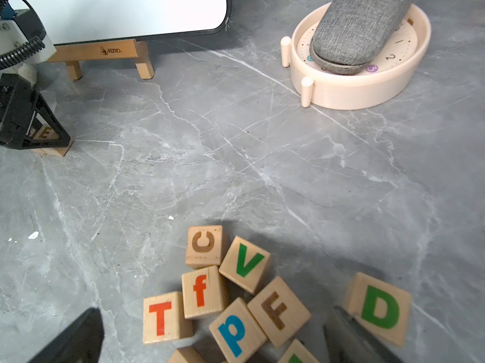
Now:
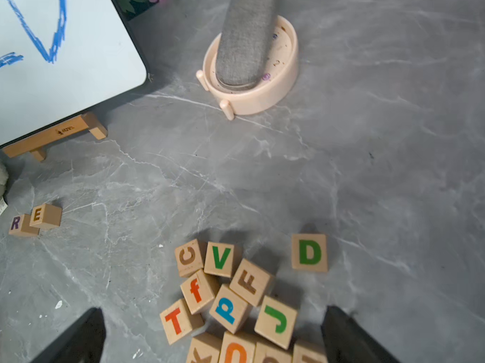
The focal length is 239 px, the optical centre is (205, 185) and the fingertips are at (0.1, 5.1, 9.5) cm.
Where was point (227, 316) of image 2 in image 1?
[232, 343]
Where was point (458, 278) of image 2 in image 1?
out of view
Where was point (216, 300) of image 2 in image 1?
[223, 315]
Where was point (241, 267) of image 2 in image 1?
[271, 286]
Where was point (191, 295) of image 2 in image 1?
[192, 294]
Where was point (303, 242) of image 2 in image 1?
[374, 291]
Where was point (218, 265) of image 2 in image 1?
[241, 270]
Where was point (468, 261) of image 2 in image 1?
out of view
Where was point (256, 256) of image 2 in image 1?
[290, 280]
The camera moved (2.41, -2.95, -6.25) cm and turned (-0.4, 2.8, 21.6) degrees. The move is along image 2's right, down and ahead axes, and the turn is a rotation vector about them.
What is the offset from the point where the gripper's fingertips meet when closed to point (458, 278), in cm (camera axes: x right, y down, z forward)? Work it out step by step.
In image 1: out of view, so can't triangulate
Depth by eye: about 19.2 cm
Right of the camera: about 20.4 cm
Down from the camera: about 7.1 cm
Offset = (right, down, depth) - fingertips = (20.4, 7.1, 19.2) - (0.1, 5.1, 9.5) = (20.3, 2.0, 9.7) cm
Between the fingers? no
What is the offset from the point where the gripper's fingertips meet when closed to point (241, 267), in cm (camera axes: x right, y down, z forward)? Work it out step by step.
In image 1: (271, 286)
Lens distortion: small
With the camera's turn undone = (271, 286) rotated by (0.4, -2.8, -21.6) degrees = (290, 254)
Disparity in x = 290 - 241 = 49 px
Pixels from centre = 290 - 205 = 85 px
Depth = (focal length * move right - pixels from centre * move ahead) / disparity = (239 * 2.41 - 85 * (-6.25)) / 49 = (575.99 - (-531.25)) / 49 = 1107.24 / 49 = 22.6 cm
Right of the camera: about 3.4 cm
Down from the camera: about 7.3 cm
Offset = (right, down, depth) - fingertips = (3.4, 7.3, 22.6) - (0.1, 5.1, 9.5) = (3.3, 2.2, 13.1) cm
Between the fingers? no
